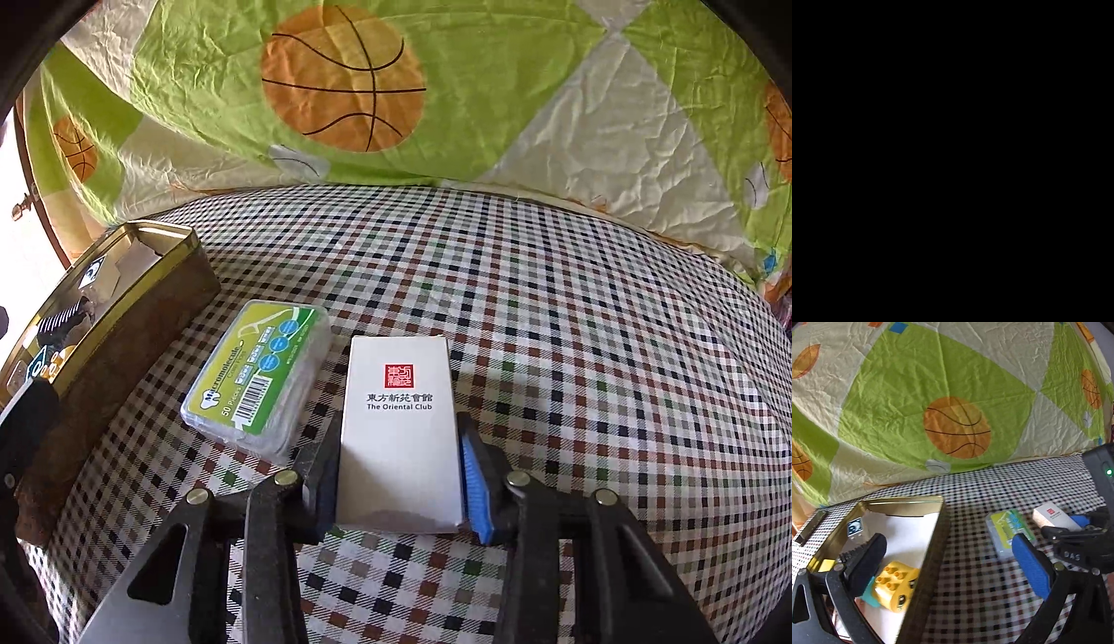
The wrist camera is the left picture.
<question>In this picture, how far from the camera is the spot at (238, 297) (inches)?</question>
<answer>Depth: 7.6in.</answer>
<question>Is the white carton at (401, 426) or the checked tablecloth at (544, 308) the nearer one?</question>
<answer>The white carton.</answer>
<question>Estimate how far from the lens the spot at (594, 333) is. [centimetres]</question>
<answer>Maybe 16.2cm.</answer>
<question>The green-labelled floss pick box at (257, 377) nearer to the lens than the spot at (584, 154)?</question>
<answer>Yes.</answer>
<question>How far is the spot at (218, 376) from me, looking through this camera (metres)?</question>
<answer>Somewhere near 0.119m.</answer>
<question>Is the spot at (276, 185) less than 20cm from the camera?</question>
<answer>No.</answer>
